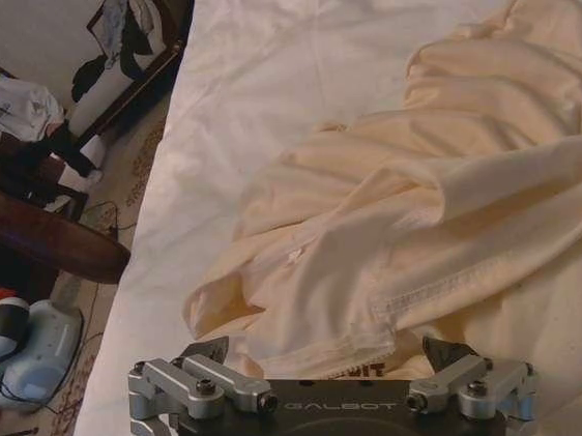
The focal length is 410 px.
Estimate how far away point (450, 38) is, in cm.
33.4
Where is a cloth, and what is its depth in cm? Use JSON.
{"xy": [18, 108], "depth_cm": 310.4}
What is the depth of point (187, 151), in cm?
66.4
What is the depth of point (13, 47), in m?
3.487
